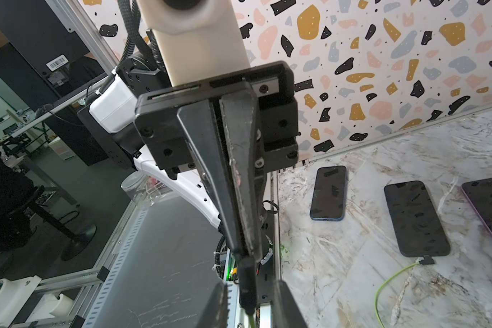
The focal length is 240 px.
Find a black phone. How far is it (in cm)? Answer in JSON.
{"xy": [422, 239], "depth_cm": 40.6}
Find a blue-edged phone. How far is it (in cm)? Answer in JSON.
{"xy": [331, 176], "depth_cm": 58.7}
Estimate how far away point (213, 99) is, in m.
0.136
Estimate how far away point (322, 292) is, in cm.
41.7
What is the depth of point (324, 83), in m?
0.633
